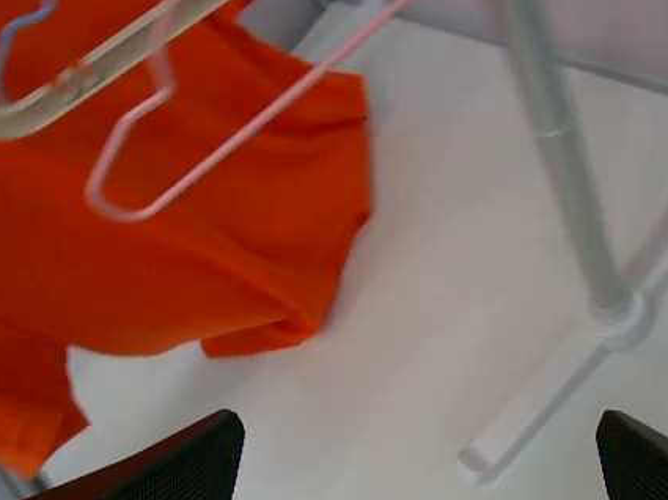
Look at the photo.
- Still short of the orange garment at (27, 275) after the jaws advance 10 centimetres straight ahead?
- Yes.
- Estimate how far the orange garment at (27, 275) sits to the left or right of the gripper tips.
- For the orange garment at (27, 275): 28.1 centimetres left.
